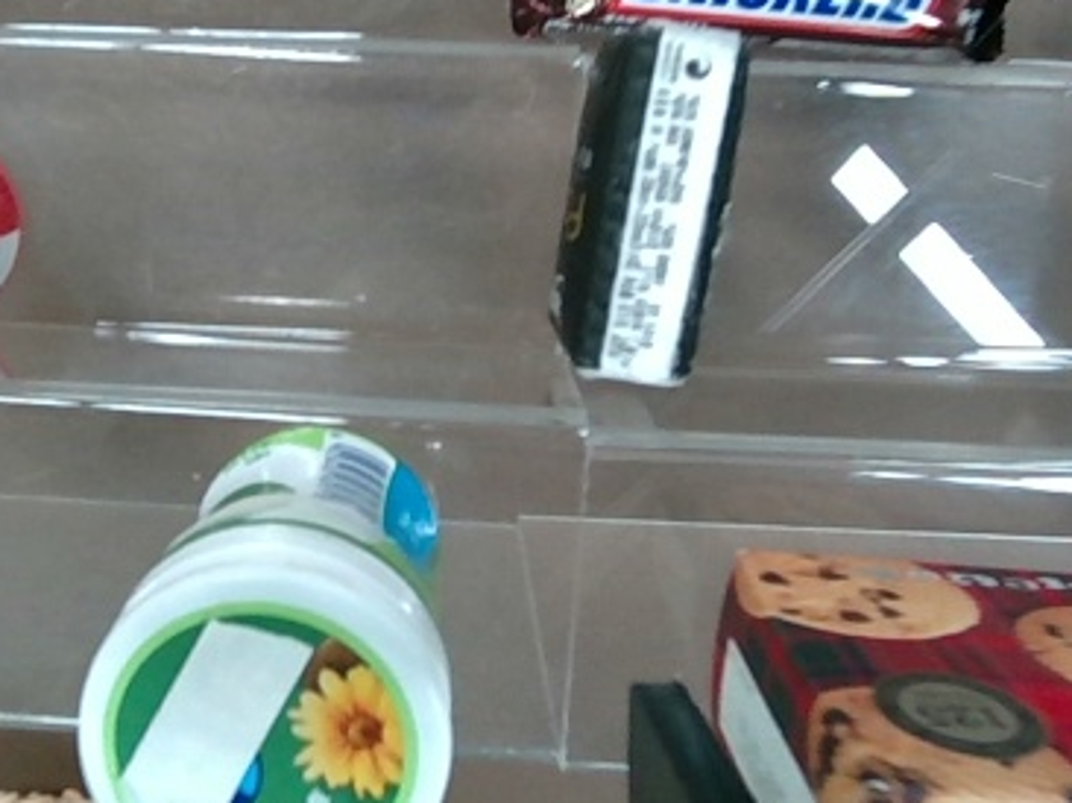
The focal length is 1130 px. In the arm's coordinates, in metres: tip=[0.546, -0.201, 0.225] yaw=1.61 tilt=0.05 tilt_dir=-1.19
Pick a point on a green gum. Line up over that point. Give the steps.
Green gum: at (268, 745)
Going straight down, the gripper lands at: (306, 685)
Error right in the image ≈ -0.005 m
Error up in the image ≈ -0.010 m
Image right, in the arm's axes = (cos(yaw), sin(yaw)) = (cos(1.61), sin(1.61)) = (-0.039, 0.999)
Image up, in the arm's axes = (-sin(yaw), cos(yaw)) = (-0.999, -0.039)
Move = error right * image right + error up * image up = -0.005 * (-0.039, 0.999) + (-0.010) * (-0.999, -0.039) = (0.010, -0.005) m
Target = tip + move = (0.546, -0.201) + (0.010, -0.005) = (0.556, -0.206) m
Distance to move = sqrt(0.010^2 + (-0.005)^2) = 0.011 m
Lined up already (within 0.02 m)? 0.011 < 0.02, so yes
